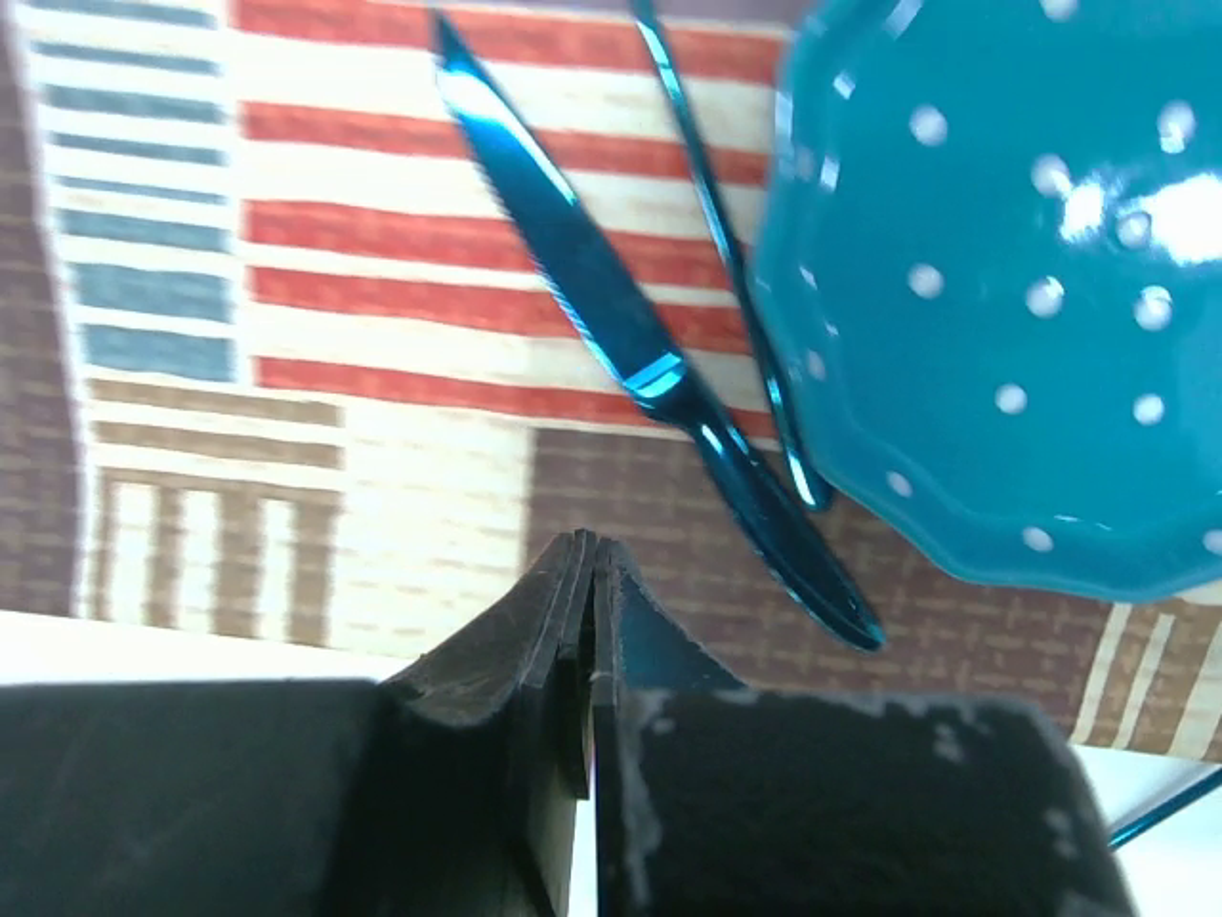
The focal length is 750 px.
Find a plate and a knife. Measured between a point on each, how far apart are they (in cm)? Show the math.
Plate: pixel (986, 272), depth ≈ 18.9 cm
Knife: pixel (596, 291), depth ≈ 20.3 cm
Difference across the image ≈ 10.0 cm
Depth difference = 20.3 − 18.9 = 1.4 cm
Distance = √(difference across the image² + depth difference²) = √(10.0² + 1.4²) = 10.1 cm
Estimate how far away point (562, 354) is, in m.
0.211
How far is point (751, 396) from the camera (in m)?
0.213
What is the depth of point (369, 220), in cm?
20.1
